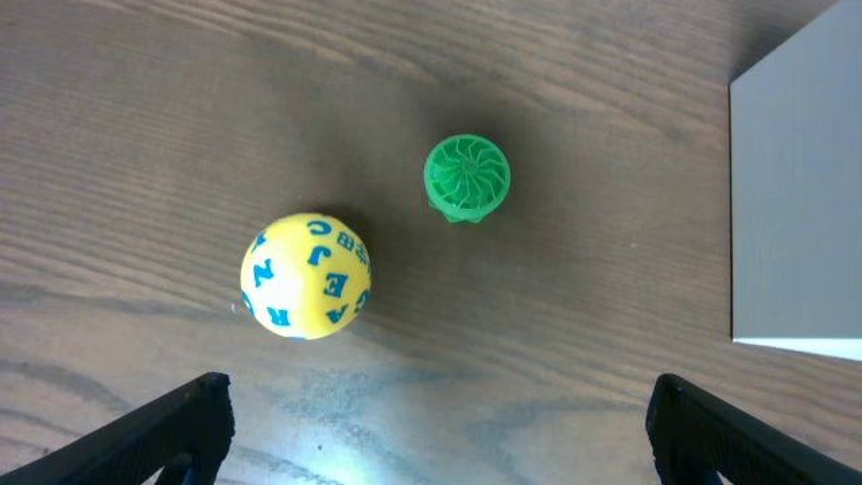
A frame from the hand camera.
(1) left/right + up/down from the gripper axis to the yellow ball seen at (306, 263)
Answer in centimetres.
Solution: The sideways and vertical offset from the gripper's axis to the yellow ball seen at (306, 263) is 5.9 cm left and 2.6 cm down.
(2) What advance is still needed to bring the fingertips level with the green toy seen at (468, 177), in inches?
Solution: 7.0 in along the approach axis.
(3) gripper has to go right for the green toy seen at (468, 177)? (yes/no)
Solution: Yes
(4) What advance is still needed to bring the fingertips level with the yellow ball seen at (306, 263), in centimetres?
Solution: Still 10.8 cm.
